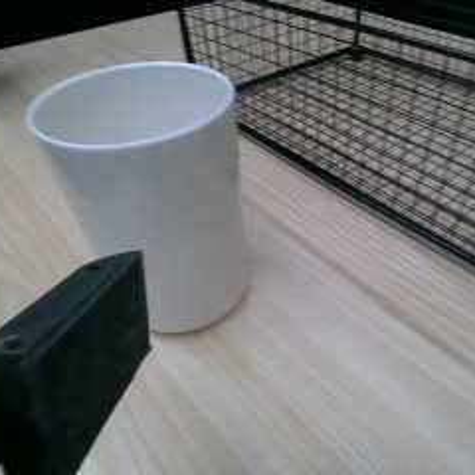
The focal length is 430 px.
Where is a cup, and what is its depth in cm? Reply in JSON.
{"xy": [143, 189], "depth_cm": 14.1}
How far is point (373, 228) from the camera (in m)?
0.254
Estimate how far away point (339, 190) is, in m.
0.282
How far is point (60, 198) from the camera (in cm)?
28.0
